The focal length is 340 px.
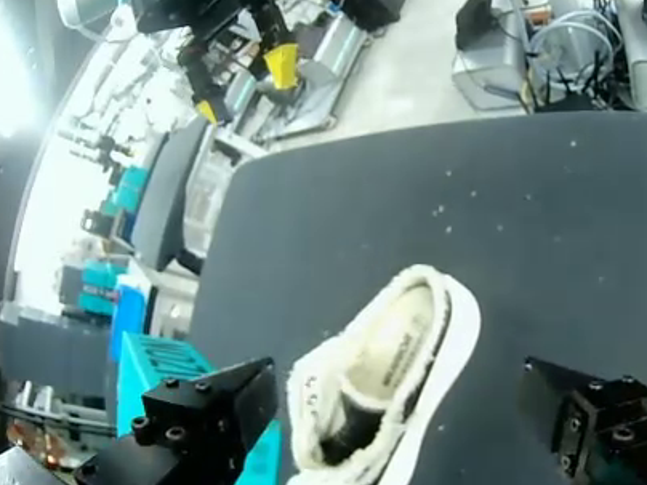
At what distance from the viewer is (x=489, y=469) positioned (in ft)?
0.65

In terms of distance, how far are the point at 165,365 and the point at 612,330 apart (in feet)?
1.91

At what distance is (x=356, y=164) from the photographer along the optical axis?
1.393ft

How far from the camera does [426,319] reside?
0.834 feet

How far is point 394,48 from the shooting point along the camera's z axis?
67.76 inches

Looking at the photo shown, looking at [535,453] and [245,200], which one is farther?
[245,200]

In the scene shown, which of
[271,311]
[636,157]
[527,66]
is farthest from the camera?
[527,66]

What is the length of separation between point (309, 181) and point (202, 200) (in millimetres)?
2629

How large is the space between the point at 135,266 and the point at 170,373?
1411 mm

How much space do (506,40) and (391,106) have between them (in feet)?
2.63

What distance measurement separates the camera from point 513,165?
0.26m

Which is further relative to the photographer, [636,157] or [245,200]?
[245,200]

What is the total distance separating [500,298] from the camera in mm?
238

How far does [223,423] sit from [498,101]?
116.4 cm

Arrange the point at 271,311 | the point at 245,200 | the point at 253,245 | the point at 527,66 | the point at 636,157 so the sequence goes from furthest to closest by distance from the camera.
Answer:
the point at 527,66 > the point at 245,200 > the point at 253,245 > the point at 271,311 > the point at 636,157

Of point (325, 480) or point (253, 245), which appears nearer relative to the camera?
point (325, 480)

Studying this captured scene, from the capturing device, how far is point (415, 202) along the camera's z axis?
1.089 feet

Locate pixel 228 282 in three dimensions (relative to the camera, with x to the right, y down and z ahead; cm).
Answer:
(-17.7, 7.1, 60.4)

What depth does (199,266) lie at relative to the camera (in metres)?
1.30

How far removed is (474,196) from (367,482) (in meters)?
0.27

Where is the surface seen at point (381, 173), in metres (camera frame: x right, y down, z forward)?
(0.066, -0.080, 0.384)

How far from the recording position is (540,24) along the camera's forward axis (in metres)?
0.93

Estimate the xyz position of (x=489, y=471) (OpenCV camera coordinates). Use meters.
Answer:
(0.118, 0.181, 0.197)
